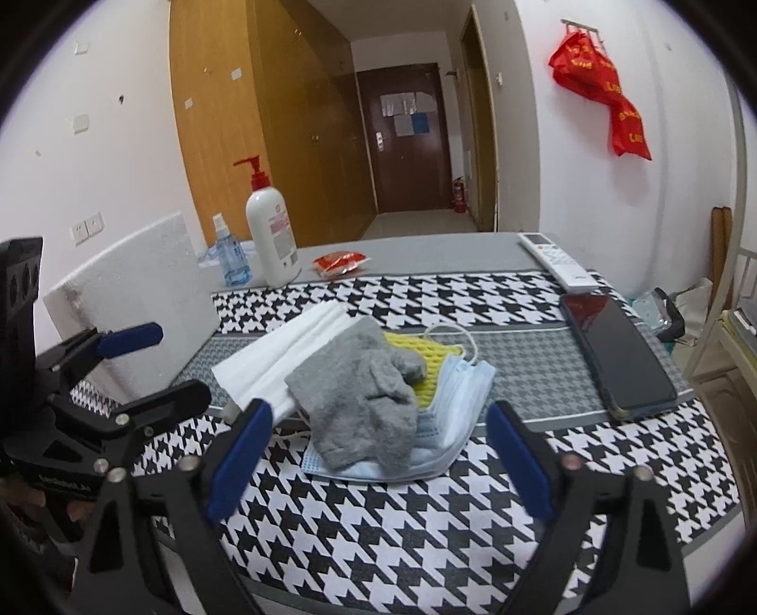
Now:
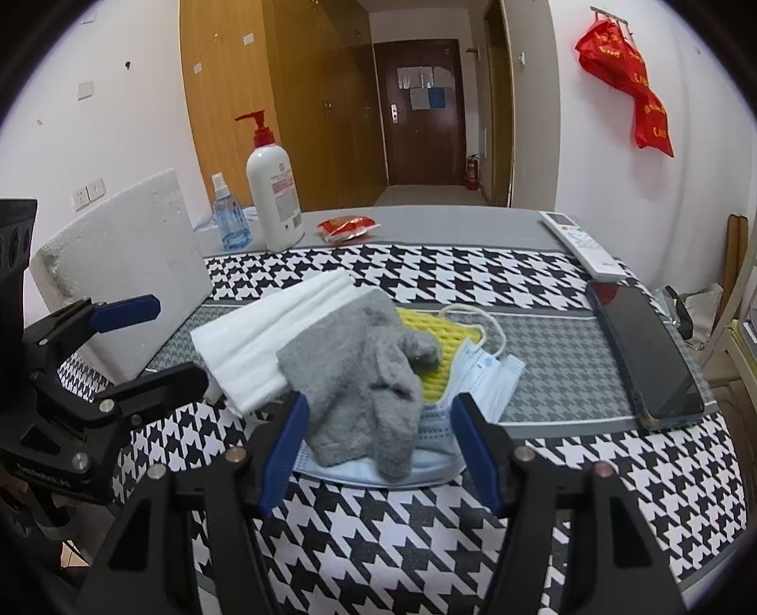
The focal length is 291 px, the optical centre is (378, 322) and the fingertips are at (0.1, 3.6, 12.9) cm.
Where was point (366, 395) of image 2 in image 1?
[363, 405]
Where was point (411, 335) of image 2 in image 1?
[399, 355]
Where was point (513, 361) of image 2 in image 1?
[486, 366]
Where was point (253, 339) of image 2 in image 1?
[267, 370]
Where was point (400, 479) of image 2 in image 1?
[399, 474]
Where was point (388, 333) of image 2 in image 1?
[379, 354]
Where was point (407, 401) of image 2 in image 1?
[404, 405]
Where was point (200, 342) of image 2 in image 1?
[223, 376]
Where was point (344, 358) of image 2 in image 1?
[339, 374]
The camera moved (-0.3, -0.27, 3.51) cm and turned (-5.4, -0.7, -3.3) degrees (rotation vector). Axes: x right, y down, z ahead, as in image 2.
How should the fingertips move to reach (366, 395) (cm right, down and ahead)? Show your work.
Same point in image 1: (363, 405)
Lens distortion: small
Without the rotation = (363, 405) rotated by (5.4, 0.7, 3.3) degrees = (363, 375)
Shift in y = 375 - 395 = -20 px
Pixels from centre = 375 - 322 = 53 px
Depth = (focal length * move down - pixels from centre * move ahead) / shift = (291 * (-0.27) - 53 * 3.51) / (-20) = (-78.57 - 186.03) / (-20) = -264.6 / (-20) = 13.2 cm
Right of the camera = (x - centre x) * depth / focal length = (366 - 378) * 13.2 / 291 = -0.5 cm
Down from the camera = (y - centre y) * depth / focal length = (395 - 322) * 13.2 / 291 = 3.3 cm
Offset = (right, down, depth) - fingertips = (-0.5, 3.3, 13.2) - (0.1, 3.6, 12.9) = (-0.6, -0.3, 0.3) cm
If I closed now, would that point be between the fingertips? yes
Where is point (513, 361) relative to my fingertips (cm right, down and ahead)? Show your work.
Same point in image 1: (486, 366)
Lens distortion: too large to triangulate
Estimated depth ~ 16.8 cm
Right of the camera ~ 8.4 cm
Down from the camera ~ 2.5 cm
Offset = (right, down, depth) - fingertips = (8.4, 2.5, 16.8) - (0.1, 3.6, 12.9) = (8.3, -1.1, 3.9) cm
If I closed now, would that point be between the fingertips? no
